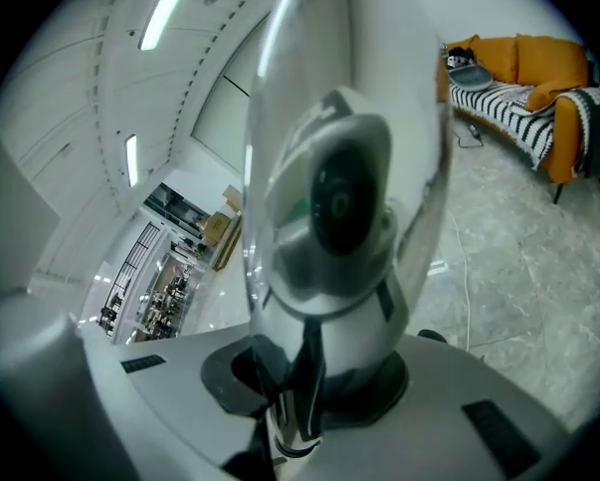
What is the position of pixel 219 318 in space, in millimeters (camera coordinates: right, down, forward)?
(-1314, 1249, 2127)

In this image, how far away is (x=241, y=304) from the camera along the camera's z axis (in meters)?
1.855

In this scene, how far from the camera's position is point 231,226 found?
14.173ft

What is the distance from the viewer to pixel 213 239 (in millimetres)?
4364

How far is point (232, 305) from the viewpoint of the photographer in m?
2.024

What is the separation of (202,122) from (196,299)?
4.226 m

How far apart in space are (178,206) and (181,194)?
947 mm

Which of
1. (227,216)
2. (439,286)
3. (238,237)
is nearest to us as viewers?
(439,286)

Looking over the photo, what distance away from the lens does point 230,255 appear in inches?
137.41

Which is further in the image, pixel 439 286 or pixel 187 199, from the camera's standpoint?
pixel 187 199

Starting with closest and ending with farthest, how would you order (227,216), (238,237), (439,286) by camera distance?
(439,286)
(238,237)
(227,216)

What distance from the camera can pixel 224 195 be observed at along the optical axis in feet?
13.554

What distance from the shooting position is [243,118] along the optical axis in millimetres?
2523

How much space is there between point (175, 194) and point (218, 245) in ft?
9.944

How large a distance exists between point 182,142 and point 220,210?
2.367 m

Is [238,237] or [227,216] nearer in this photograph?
[238,237]

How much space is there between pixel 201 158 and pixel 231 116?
4.727ft

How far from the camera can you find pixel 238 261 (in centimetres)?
282.6

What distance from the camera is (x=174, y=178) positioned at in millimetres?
3846

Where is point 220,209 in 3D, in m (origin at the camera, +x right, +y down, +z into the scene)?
(-2.667, -1.037, 4.703)

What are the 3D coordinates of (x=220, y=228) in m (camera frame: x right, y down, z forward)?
(-2.500, -0.380, 4.446)

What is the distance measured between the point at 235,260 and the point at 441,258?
10.466ft
